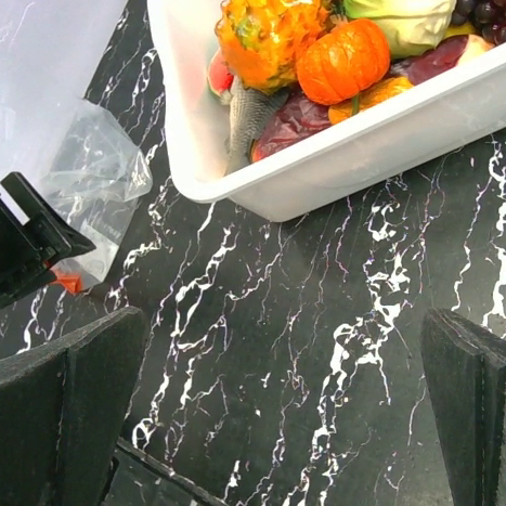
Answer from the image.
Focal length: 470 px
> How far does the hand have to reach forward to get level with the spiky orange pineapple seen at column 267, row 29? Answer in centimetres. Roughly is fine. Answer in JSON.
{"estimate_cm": 33}
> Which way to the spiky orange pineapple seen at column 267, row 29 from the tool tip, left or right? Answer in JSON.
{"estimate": "left"}
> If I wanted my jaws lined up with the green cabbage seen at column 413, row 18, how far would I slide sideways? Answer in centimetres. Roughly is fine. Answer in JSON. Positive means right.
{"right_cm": 10}
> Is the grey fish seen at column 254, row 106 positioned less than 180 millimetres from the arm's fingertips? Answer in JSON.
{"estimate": false}
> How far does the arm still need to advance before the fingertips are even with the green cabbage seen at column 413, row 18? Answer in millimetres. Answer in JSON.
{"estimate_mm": 320}
